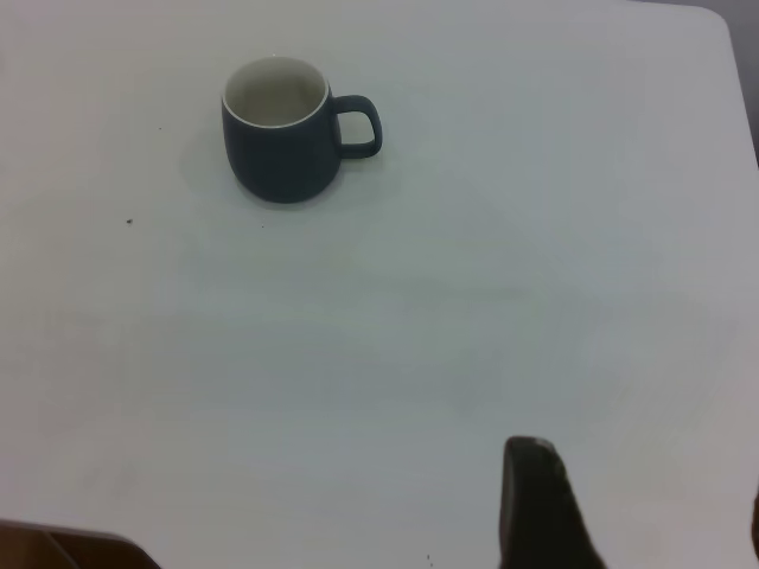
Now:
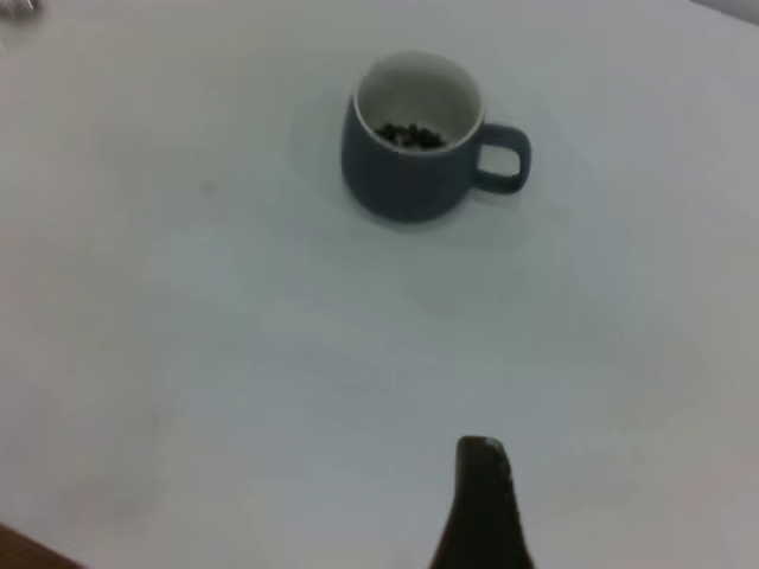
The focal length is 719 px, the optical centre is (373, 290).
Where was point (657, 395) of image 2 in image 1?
[530, 265]
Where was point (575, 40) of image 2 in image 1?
[392, 41]
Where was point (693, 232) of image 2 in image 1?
[522, 147]
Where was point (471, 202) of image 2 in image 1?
[345, 174]
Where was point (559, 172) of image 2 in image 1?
[407, 133]
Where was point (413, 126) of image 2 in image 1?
[279, 118]
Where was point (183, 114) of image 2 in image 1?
[90, 169]
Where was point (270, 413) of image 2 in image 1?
[226, 364]
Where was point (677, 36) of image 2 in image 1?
[468, 19]
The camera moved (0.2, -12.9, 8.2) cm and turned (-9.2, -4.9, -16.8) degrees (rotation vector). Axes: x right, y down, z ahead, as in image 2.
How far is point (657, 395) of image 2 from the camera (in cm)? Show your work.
Same point in image 1: (530, 265)
Lens distortion: small
Corrected for the turn = (530, 265) rotated by (9.2, 4.9, 16.8) degrees = (615, 205)
Disparity in y = 205 − 395 = -190 px
Pixels from centre = 205 − 290 = -85 px
Depth = (focal length × move down − pixels from centre × move ahead) / disparity = (719 × (-12.9) − (-85) × 8.2) / (-190) = (-9275.1 − (-697)) / (-190) = -8578.1 / (-190) = 45.1 cm
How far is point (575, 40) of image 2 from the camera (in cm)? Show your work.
Same point in image 1: (392, 41)
Lens distortion: small
Corrected for the turn = (392, 41) rotated by (9.2, 4.9, 16.8) degrees = (552, -72)
Disparity in y = -72 − 40 = -112 px
Pixels from centre = -72 − 290 = -362 px
Depth = (focal length × move down − pixels from centre × move ahead) / disparity = (719 × (-12.9) − (-362) × 8.2) / (-112) = (-9275.1 − (-2968.4)) / (-112) = -6306.7 / (-112) = 56.3 cm
